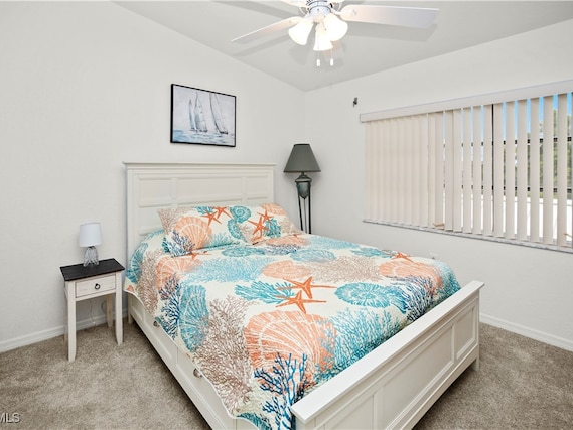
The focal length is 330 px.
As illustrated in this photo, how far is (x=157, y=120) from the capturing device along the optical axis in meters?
3.04

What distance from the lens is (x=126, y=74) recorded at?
9.26 feet

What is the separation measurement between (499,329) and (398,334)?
1.85m

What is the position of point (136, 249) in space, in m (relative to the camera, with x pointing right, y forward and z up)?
(-1.29, 2.82, -0.29)

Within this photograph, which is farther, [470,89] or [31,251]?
[470,89]

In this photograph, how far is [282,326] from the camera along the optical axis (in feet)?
4.51

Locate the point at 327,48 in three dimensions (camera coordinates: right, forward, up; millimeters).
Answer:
(241, 1977, 978)

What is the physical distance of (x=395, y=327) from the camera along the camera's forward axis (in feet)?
5.37

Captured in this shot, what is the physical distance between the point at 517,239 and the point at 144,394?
2979 millimetres

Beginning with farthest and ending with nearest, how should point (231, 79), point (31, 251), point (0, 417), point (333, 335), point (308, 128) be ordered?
point (308, 128), point (231, 79), point (31, 251), point (0, 417), point (333, 335)

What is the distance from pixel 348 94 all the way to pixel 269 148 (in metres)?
1.10

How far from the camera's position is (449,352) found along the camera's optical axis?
6.36ft

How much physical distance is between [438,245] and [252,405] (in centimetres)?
258

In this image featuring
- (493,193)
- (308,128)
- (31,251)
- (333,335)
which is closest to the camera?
(333,335)

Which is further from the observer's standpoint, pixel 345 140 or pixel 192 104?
pixel 345 140

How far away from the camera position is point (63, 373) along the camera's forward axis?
214cm

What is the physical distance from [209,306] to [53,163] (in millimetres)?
1866

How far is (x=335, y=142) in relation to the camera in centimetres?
403

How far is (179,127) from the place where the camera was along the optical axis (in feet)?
10.4

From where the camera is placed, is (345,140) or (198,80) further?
(345,140)

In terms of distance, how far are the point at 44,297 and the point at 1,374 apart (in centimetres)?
59

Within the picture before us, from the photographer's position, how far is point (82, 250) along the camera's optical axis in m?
2.69

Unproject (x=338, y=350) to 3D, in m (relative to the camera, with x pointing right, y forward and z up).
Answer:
(0.21, 1.35, -0.55)
